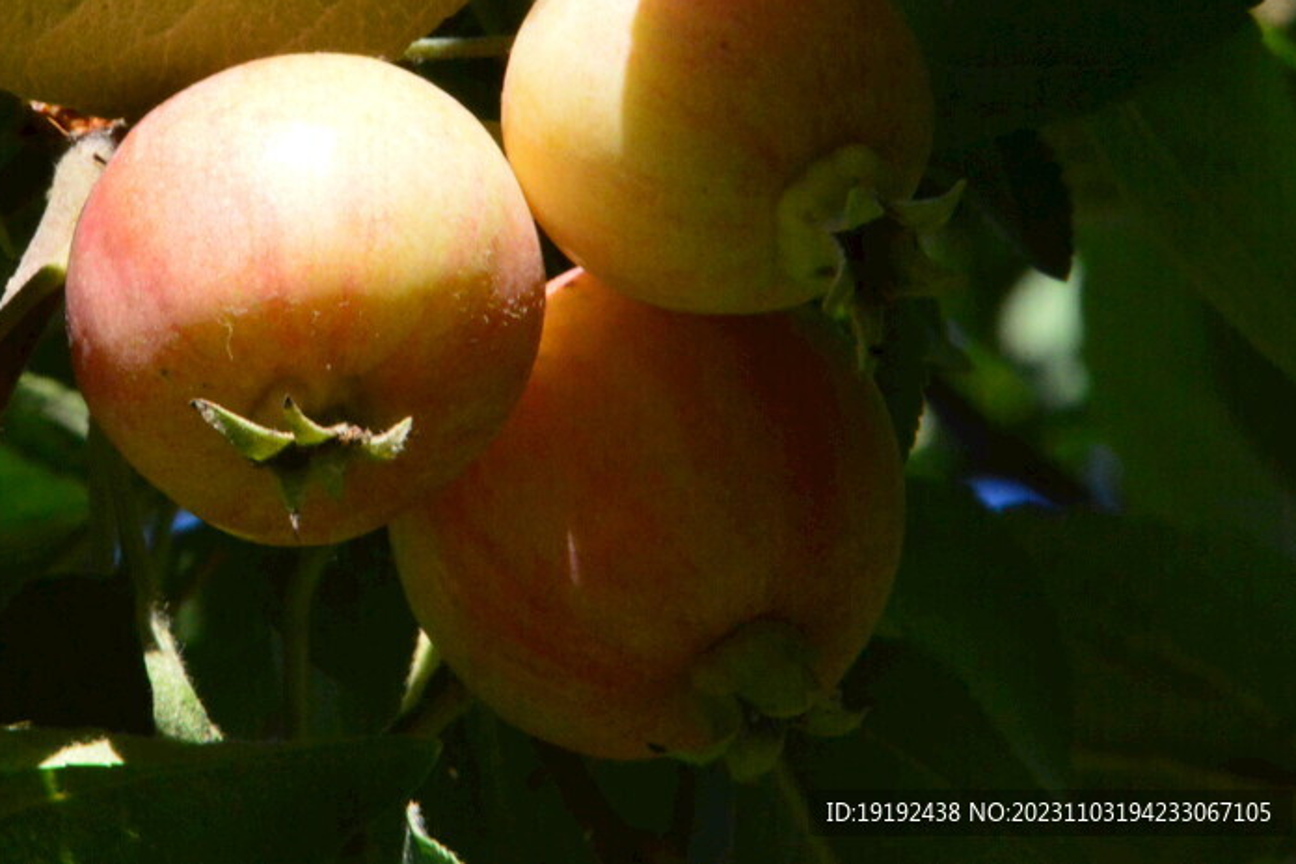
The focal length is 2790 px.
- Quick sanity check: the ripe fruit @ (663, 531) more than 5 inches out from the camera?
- yes
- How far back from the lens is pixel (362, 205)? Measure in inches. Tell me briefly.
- Looking through the camera, pixel (362, 205) is about 8.2 inches away.
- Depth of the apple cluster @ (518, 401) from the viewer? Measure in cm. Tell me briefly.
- The apple cluster @ (518, 401) sits 22.5 centimeters from the camera.
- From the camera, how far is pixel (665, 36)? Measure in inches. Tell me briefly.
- Looking through the camera, pixel (665, 36) is about 8.5 inches away.
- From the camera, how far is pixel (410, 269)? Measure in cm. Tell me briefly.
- In camera coordinates, pixel (410, 269) has a depth of 20.7 centimeters.
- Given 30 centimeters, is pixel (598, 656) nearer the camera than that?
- yes
